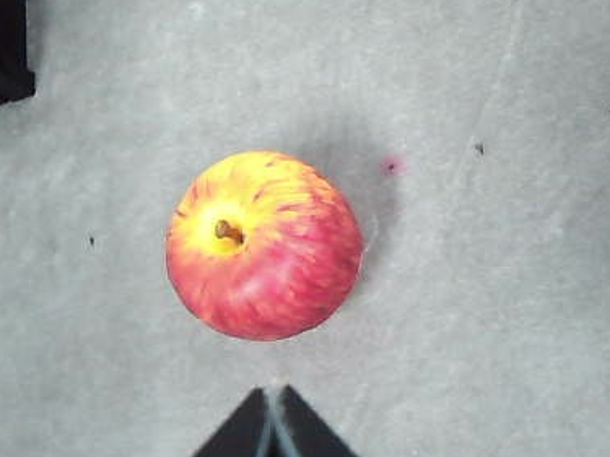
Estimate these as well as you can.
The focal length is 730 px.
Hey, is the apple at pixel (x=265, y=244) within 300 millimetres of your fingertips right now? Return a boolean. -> True
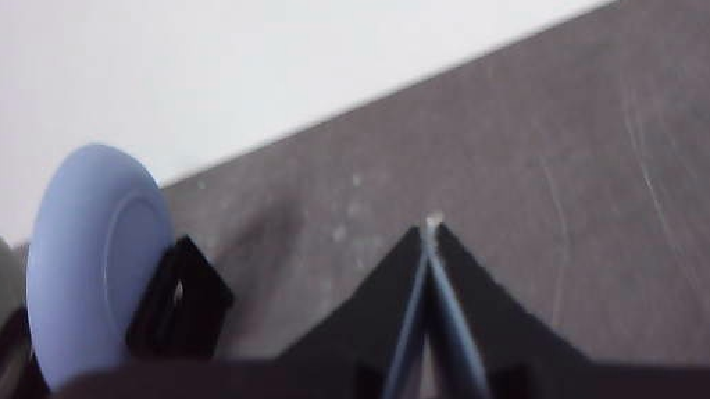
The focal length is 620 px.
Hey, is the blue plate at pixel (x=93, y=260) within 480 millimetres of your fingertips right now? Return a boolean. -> True
